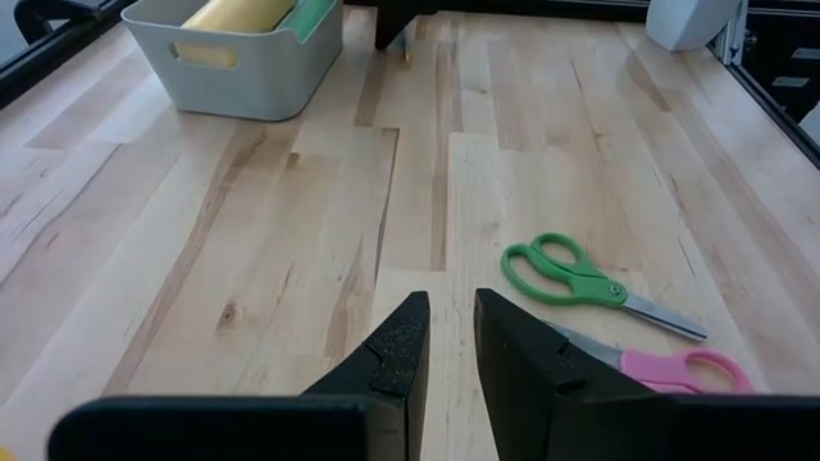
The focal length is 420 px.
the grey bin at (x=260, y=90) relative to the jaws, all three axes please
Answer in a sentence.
You'd move 13.8 centimetres to the left, 5.1 centimetres up and 26.7 centimetres forward.
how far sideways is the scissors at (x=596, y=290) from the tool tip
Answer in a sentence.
My estimate is 10.3 centimetres to the right.
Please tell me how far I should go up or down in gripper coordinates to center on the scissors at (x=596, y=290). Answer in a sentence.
For the arm to point straight at the scissors at (x=596, y=290), its up/down shift in the end effector's frame is 6.5 centimetres down.
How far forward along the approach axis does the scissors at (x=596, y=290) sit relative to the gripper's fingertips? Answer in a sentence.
That'd be 13.4 centimetres.
